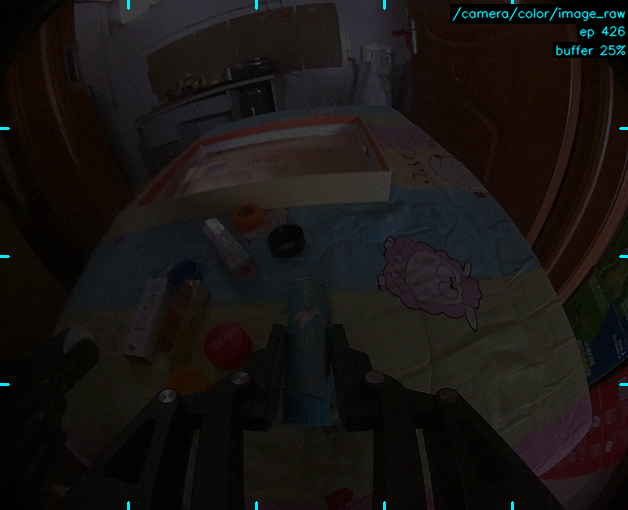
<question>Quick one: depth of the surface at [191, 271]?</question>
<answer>Roughly 185 mm.</answer>
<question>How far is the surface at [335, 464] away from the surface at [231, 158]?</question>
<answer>They're about 393 mm apart.</answer>
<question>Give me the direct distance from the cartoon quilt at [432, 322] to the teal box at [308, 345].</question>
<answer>Close to 83 mm.</answer>
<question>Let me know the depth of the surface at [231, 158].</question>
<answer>340 mm from the camera.</answer>
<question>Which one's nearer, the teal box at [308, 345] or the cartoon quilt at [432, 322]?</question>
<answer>The teal box.</answer>
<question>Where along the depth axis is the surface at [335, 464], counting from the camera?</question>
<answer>Depth: 93 mm.</answer>
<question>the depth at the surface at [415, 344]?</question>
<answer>Approximately 131 mm.</answer>
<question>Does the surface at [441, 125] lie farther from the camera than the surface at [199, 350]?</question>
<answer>yes</answer>
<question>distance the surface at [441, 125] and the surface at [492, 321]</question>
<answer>Somewhere around 863 mm.</answer>
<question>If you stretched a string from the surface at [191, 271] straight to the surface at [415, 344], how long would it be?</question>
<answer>Roughly 175 mm.</answer>
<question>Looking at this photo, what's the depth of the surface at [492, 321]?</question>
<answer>130 mm or so.</answer>
